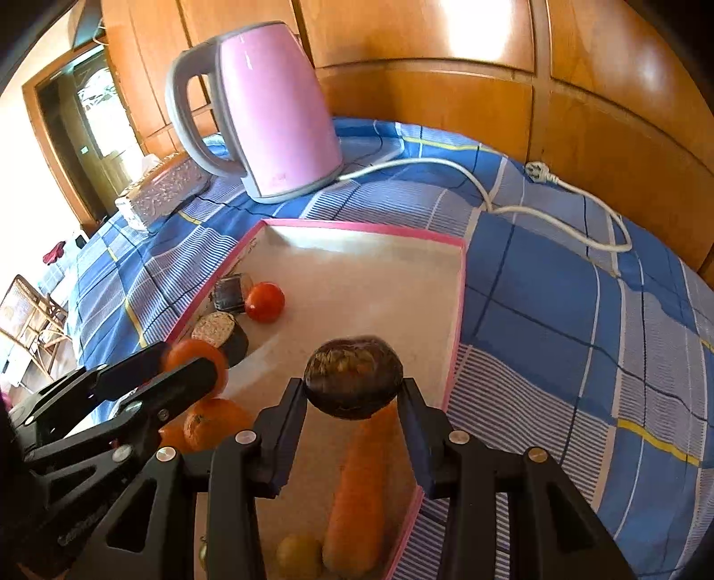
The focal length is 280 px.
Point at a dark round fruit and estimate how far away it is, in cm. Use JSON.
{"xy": [353, 377], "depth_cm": 10.6}
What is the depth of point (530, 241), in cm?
20.5
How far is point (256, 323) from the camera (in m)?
0.203
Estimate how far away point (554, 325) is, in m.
0.169
